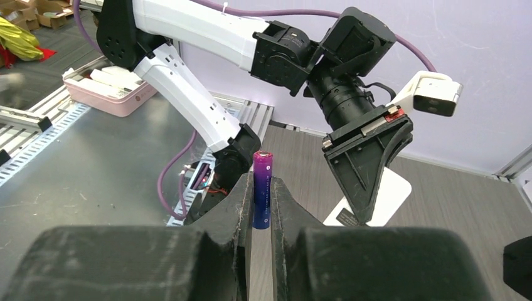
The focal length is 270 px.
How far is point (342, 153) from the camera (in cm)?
30.8
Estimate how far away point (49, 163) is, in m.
0.58
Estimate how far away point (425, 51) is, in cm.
62.5
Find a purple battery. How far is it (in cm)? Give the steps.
Position in the image: (263, 189)
Edges: (260, 229), (263, 151)
Size in pixels = sqrt((263 - 260)**2 + (229 - 151)**2) = 78 px
Real size ~ 4.4 cm
Depth = focal length * real size / size in pixels = 270 * 4.4 / 78 = 15.2 cm
